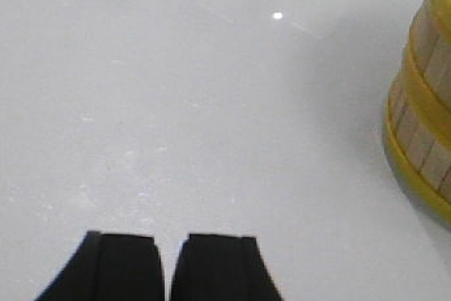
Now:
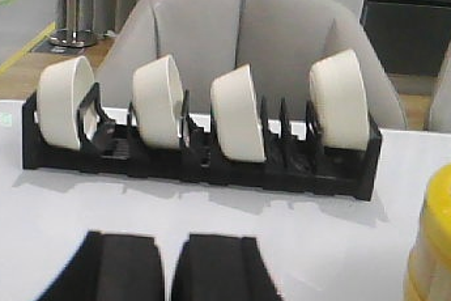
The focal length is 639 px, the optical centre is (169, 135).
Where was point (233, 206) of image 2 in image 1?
out of view
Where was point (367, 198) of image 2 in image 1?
out of view
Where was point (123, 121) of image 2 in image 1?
out of view
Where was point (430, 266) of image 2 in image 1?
[432, 39]
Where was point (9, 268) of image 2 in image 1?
[1, 45]
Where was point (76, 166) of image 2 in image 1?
out of view
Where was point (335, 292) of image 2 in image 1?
[333, 54]
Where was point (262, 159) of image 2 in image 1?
out of view
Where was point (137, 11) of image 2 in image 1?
out of view
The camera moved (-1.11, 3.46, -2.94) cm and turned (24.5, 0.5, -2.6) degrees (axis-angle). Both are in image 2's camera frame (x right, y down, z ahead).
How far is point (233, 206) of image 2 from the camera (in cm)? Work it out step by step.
In image 1: out of view, so can't triangulate
Depth ≈ 69.1 cm
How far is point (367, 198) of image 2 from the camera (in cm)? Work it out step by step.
In image 1: out of view, so can't triangulate
Depth ≈ 71.7 cm
